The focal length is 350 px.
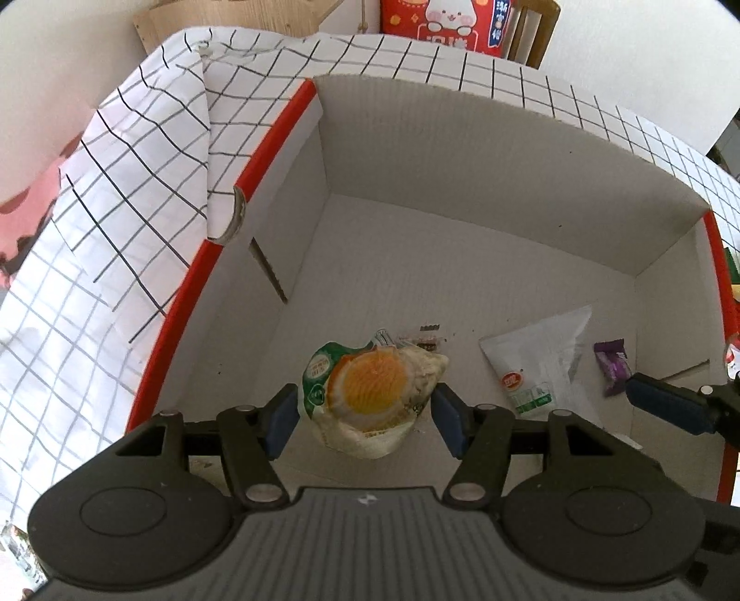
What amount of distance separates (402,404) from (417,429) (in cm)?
7.3

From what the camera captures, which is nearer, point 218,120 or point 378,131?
point 378,131

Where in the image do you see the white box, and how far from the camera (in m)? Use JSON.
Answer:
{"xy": [462, 162], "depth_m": 0.199}

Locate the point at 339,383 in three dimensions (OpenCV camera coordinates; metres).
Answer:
(-0.011, 0.031, 0.141)

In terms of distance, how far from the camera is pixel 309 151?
0.627ft

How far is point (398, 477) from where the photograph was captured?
0.186 metres

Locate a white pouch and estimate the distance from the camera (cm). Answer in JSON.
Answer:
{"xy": [539, 365], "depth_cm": 17.9}

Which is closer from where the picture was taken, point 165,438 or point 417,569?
point 417,569

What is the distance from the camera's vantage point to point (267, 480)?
62mm

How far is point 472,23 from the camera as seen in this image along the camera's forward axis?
609 mm

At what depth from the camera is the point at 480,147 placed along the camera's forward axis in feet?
0.608

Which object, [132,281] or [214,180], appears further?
[214,180]

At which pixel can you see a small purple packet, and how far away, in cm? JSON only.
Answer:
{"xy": [613, 365], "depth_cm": 19.9}

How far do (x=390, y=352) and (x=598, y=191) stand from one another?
0.558 ft

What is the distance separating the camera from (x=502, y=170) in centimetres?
19.5

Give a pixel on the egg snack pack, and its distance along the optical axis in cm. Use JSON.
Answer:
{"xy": [370, 397], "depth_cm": 13.6}

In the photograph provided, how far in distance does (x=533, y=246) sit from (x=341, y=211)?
0.147m

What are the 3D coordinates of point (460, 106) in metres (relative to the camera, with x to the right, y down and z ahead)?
(0.053, -0.113, 0.165)

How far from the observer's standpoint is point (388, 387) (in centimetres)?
13.7

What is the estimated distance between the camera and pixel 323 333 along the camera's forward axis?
22.0 centimetres

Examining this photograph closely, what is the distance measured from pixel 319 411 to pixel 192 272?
0.246ft
